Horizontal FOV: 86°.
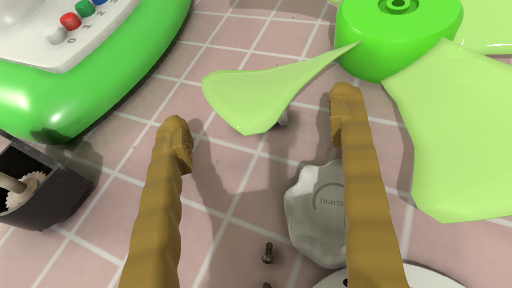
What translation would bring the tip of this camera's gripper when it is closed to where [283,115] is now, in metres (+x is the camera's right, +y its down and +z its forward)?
(0.017, -0.003, 0.011)

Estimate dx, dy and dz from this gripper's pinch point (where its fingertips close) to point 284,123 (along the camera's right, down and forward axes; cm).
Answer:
(1.8, 0.3, 1.6)

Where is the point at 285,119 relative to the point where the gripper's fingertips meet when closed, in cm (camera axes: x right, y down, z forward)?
(1.9, 0.0, 1.3)

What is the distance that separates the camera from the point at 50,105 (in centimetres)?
20.6

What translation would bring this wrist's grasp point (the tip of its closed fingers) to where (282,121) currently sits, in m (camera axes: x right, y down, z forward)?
(0.017, 0.001, 0.014)

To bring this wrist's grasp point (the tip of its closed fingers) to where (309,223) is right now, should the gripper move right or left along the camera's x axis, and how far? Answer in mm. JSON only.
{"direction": "right", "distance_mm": 25}

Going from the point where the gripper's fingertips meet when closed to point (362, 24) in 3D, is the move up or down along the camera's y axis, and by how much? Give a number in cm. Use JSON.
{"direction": "up", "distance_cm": 6.4}

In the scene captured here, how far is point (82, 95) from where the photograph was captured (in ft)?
0.699

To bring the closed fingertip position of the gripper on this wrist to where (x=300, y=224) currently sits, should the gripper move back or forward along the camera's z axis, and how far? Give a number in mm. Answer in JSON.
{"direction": "back", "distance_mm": 40}

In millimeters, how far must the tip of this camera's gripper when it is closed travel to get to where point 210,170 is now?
50

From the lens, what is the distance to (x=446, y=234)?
0.141 meters

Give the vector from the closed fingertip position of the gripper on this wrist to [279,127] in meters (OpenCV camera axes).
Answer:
(0.016, 0.005, 0.023)

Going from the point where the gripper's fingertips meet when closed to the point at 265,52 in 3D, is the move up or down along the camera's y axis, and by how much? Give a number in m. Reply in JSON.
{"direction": "up", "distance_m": 0.064}

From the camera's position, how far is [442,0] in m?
0.182

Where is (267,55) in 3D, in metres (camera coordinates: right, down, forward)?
(0.010, -0.077, 0.239)

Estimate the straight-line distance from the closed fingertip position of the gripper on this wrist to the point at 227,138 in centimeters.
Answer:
3.7

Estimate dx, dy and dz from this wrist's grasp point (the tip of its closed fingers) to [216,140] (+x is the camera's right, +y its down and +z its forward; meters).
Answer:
(-0.030, 0.014, 0.027)
